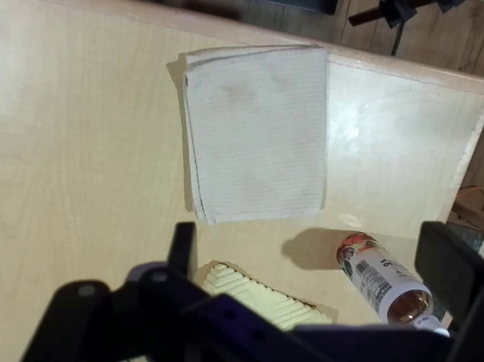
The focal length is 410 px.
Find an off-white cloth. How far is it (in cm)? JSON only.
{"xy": [254, 86], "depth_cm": 51.6}
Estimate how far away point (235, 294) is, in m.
0.609
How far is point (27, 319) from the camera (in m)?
0.585
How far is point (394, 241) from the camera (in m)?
0.619
